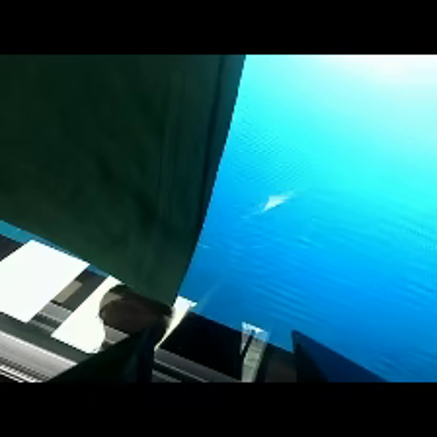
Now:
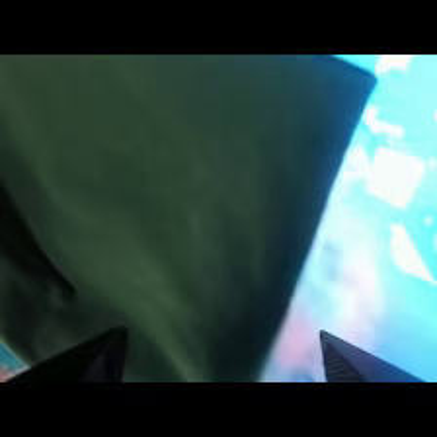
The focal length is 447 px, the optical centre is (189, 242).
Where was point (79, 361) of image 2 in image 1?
on the gripper
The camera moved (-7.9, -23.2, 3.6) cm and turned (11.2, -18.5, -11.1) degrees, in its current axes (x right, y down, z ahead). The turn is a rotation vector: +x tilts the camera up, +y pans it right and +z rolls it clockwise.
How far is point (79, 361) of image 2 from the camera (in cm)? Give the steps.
In image 1: it moves with the camera, so can't triangulate
Depth by eye ≈ 12.8 cm
